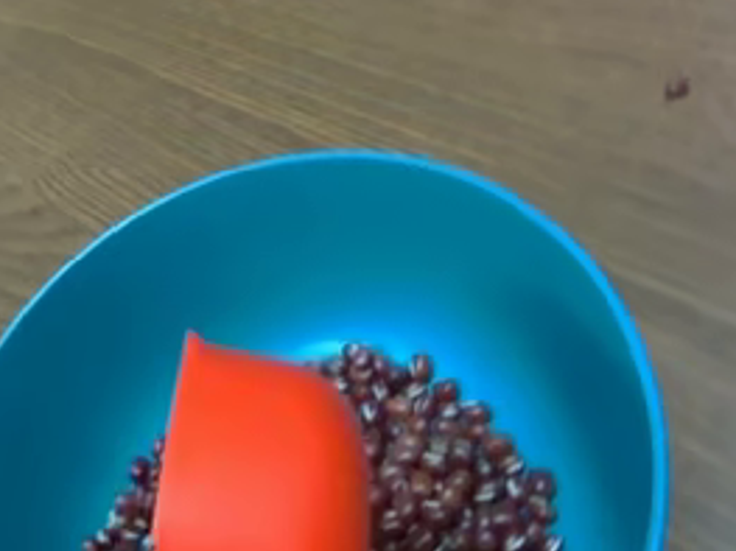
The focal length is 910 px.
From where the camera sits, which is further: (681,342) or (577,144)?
(577,144)

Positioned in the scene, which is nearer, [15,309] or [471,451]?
[471,451]

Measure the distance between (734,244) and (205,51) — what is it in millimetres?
263

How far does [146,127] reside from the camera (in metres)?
0.44

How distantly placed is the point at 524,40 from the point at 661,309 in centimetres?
14.1

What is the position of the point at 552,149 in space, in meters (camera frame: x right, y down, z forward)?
(0.064, -0.045, 0.357)

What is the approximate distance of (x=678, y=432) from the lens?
0.28 meters

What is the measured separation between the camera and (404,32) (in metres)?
0.42

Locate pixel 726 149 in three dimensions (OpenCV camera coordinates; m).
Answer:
(0.114, -0.041, 0.337)

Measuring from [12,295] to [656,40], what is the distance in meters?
0.28

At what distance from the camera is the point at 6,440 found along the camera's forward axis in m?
0.23

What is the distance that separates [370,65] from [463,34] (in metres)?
0.04

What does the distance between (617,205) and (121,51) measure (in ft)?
0.92

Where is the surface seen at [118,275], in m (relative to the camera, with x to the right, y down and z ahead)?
(-0.070, 0.000, 0.249)

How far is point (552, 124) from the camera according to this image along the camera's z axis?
36.5 centimetres

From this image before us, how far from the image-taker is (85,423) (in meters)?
0.25

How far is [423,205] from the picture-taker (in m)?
0.23

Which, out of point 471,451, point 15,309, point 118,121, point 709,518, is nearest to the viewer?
point 471,451

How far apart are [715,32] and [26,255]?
0.29 m

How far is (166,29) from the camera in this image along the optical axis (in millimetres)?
483

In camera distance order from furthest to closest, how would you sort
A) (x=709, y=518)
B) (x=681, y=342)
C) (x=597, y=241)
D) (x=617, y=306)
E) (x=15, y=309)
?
(x=15, y=309)
(x=597, y=241)
(x=681, y=342)
(x=709, y=518)
(x=617, y=306)

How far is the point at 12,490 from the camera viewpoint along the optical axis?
23.0 centimetres

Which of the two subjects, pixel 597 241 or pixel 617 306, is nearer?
pixel 617 306
